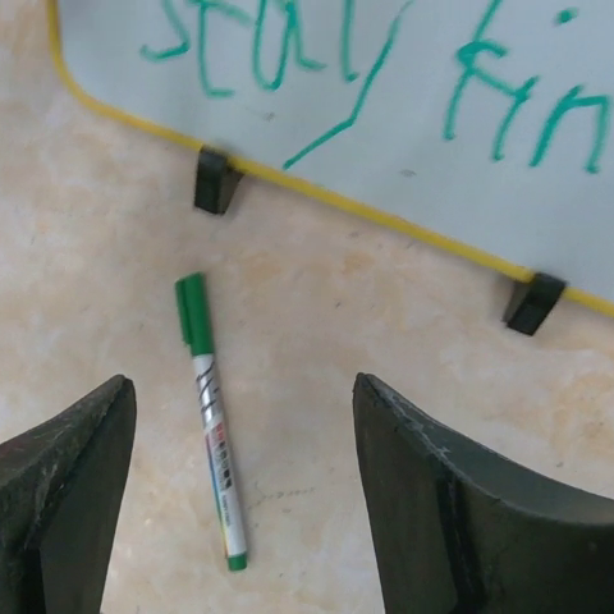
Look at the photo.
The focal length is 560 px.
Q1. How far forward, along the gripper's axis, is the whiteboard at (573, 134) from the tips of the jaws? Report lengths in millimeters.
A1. Roughly 93 mm.

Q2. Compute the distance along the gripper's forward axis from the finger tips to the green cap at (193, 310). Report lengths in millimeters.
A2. Roughly 93 mm.

